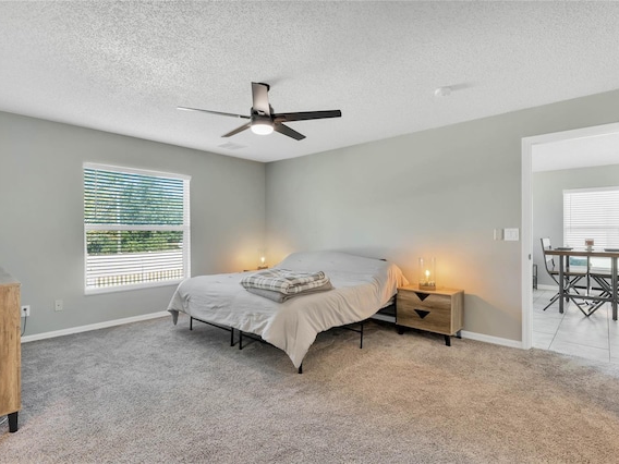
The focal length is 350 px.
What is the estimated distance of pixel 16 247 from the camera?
3.64 meters

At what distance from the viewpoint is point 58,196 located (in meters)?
3.92

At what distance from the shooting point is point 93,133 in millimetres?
4152

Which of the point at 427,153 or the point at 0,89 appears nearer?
the point at 0,89

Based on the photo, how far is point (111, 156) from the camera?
14.1 feet

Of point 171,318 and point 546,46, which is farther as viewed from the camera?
point 171,318

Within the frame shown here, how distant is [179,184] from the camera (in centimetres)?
505

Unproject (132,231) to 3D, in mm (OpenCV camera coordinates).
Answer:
(-2316, -6, 4555)

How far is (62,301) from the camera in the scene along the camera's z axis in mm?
3926

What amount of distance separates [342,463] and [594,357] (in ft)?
9.45

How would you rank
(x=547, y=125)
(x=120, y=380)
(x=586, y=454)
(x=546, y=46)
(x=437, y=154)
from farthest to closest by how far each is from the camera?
(x=437, y=154) > (x=547, y=125) > (x=120, y=380) > (x=546, y=46) > (x=586, y=454)

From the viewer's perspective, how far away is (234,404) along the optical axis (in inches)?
93.0

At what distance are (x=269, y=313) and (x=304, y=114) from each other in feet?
5.26

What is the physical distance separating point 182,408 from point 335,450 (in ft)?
3.49

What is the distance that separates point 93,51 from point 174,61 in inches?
20.5

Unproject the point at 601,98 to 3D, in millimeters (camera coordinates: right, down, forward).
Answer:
(2573, -1178, 3089)

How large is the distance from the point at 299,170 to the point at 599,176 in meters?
5.72

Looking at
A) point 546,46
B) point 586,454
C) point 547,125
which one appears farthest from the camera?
point 547,125

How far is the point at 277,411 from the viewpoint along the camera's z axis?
2276 millimetres

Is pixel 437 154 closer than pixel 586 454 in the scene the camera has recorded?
No

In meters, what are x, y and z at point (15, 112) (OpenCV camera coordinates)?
(-3.03, -1.23, 3.59)

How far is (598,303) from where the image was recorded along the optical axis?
16.5ft

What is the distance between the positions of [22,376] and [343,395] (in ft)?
8.42
